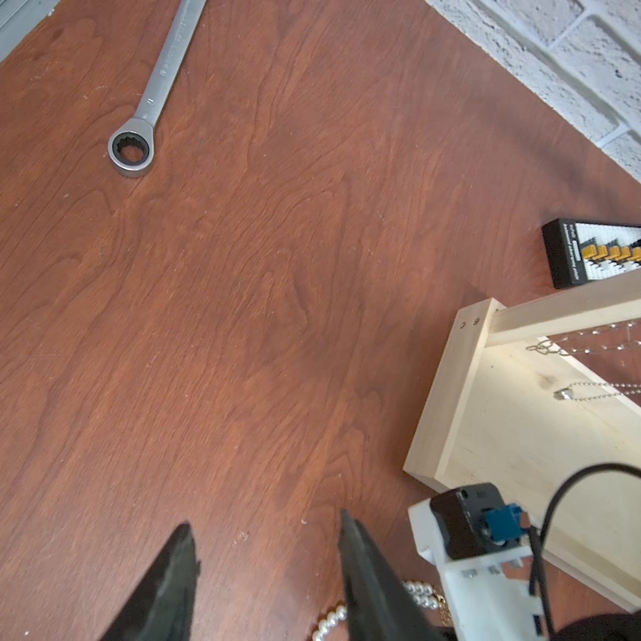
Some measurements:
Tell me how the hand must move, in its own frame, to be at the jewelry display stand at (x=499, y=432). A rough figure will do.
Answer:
20 cm to the right, 13 cm down and 19 cm forward
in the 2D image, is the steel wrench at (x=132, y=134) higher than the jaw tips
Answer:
Yes
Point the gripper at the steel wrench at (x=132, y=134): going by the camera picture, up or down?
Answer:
Up
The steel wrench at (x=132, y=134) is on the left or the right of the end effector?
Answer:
Left
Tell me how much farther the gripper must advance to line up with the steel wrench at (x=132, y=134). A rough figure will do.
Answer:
About 25 cm
